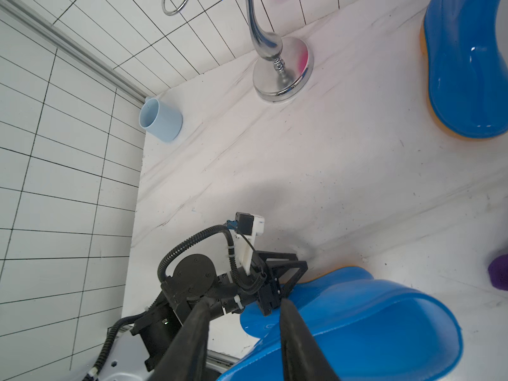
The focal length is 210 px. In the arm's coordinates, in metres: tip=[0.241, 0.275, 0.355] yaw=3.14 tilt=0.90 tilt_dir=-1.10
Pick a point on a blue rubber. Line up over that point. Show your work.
Blue rubber: pixel (472, 93)
Going straight down, the gripper lands at: (342, 275)
Error right in the picture ≈ 0.206 m
Error up in the picture ≈ 0.236 m
Picture right, in the arm's axes = (cos(yaw), sin(yaw)) = (cos(3.14), sin(3.14)) = (-1.000, 0.002)
Picture up, in the arm's axes = (-sin(yaw), cos(yaw)) = (-0.002, -1.000)
Move = error right * picture right + error up * picture up = 0.206 * (-1.000, 0.002) + 0.236 * (-0.002, -1.000) = (-0.206, -0.236) m
Goal = tip + move = (0.241, 0.275) + (-0.206, -0.236) = (0.035, 0.039) m
Length of the move = sqrt((-0.206)^2 + (-0.236)^2) = 0.313 m
Lined up before the move (within 0.02 m)? 0.313 >= 0.02, so no
